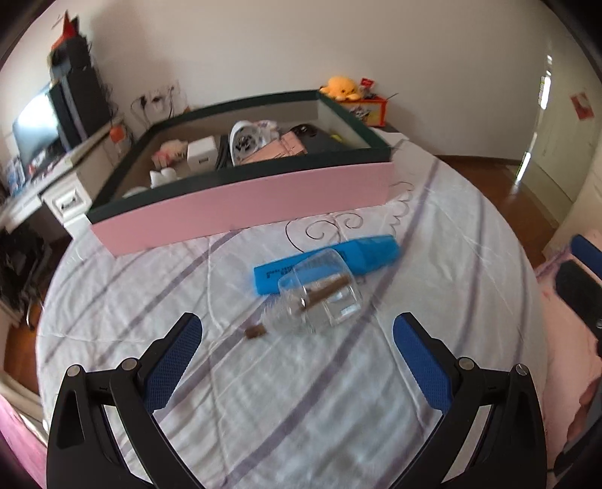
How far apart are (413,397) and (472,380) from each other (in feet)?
0.204

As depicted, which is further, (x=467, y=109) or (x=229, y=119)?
(x=467, y=109)

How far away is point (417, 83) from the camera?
1.065m

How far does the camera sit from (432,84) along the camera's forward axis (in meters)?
1.069

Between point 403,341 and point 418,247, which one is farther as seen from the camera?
point 418,247

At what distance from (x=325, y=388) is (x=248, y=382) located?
0.143 feet

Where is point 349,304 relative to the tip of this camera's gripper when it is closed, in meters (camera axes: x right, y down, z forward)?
(0.033, -0.001, 0.004)

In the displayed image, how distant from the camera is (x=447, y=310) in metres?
0.129

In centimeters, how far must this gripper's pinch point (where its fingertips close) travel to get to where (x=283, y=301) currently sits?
0.8

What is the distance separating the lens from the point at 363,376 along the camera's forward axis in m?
0.112

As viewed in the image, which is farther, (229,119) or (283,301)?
(229,119)

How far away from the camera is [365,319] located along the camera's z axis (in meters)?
0.135

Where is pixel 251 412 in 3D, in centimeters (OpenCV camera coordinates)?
(-2.4, 9.1, 10.3)

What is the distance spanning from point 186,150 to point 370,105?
1.052 m

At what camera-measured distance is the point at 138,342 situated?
12.8cm

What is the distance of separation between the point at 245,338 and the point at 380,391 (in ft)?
0.285

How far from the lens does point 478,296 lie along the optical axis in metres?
0.131

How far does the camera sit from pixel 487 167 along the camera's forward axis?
1.590 metres

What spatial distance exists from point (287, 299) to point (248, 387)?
0.187 ft

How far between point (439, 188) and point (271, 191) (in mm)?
182

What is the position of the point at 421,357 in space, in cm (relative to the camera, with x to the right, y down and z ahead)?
(5.1, 4.4, 7.6)

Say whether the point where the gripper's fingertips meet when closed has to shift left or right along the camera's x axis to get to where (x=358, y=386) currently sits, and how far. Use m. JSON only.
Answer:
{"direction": "right", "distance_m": 0.035}

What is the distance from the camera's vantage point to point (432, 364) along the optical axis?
67 millimetres

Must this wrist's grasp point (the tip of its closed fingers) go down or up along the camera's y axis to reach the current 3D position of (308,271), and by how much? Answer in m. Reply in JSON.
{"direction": "up", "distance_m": 0.020}

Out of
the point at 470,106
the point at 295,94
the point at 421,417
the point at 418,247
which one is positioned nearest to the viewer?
the point at 421,417

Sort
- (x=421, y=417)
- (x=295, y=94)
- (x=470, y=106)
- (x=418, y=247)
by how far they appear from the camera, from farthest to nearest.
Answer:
(x=470, y=106)
(x=295, y=94)
(x=418, y=247)
(x=421, y=417)

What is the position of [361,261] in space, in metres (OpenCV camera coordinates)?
(0.043, 0.009, 0.146)
